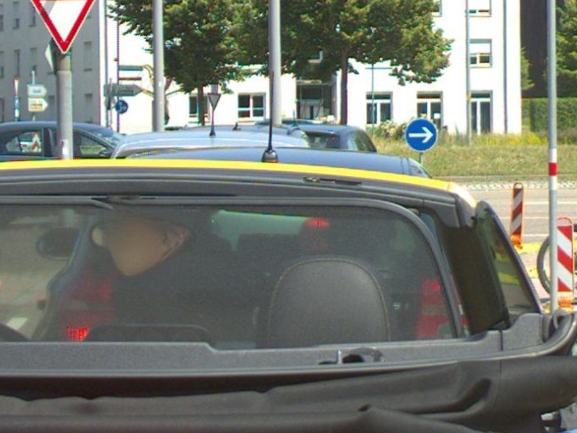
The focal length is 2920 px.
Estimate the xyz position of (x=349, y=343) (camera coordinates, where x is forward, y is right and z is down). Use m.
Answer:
(4.65, 0.10, 0.20)

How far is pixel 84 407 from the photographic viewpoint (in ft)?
12.5

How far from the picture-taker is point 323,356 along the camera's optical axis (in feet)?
15.2

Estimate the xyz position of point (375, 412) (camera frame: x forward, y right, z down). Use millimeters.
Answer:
(3755, 111, 251)

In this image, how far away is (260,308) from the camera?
4.63 m

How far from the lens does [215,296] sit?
4.64m

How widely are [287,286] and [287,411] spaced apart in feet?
2.97

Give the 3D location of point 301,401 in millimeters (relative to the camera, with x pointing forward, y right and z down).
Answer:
(3857, 16, 243)

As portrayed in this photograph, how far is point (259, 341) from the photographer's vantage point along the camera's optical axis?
4629mm

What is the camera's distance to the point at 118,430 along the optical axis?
12.2 feet

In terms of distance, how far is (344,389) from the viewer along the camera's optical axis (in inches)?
182

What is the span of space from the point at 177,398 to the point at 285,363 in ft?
2.67

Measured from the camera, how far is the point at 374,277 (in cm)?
464

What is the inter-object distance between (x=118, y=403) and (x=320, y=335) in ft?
2.88

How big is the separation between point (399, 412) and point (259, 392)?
20cm

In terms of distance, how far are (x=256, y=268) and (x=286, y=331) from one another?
109 millimetres

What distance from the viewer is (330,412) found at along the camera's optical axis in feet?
12.3
